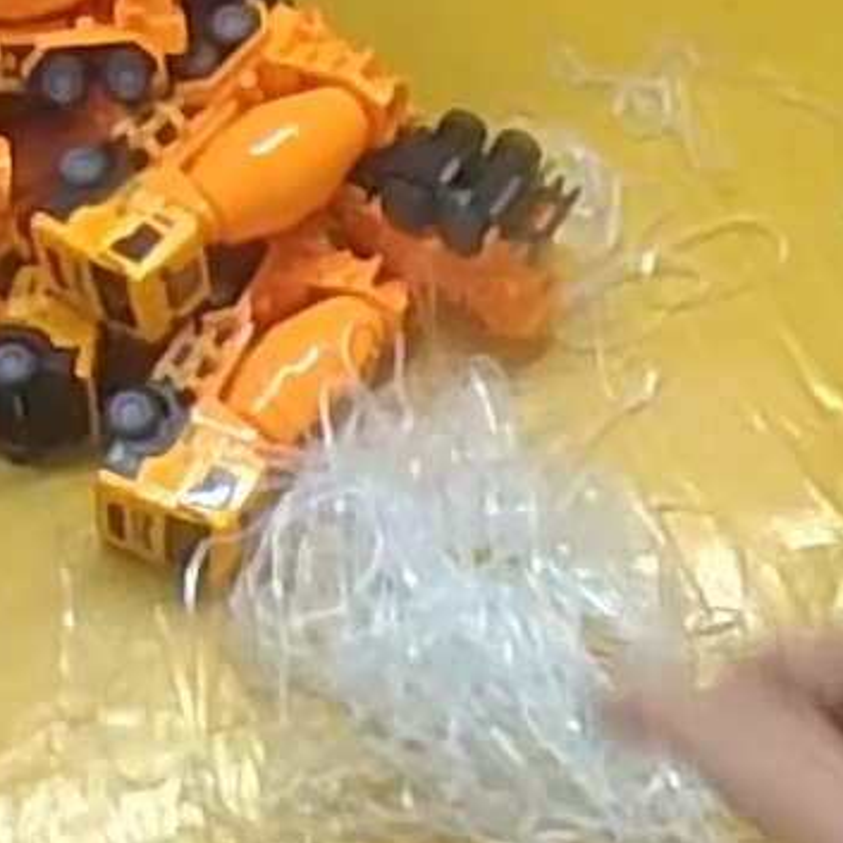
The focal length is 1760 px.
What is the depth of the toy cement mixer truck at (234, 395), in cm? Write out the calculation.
Edges: (347, 250), (117, 552)
Actual span ≈ 10.5 cm
Span in pixels = √((347 - 117)² + (552 - 250)²) = 380 px
Distance from the camera = focal length × actual span / span in pixels = 1760 × 10.5 / 380 = 48.6 cm
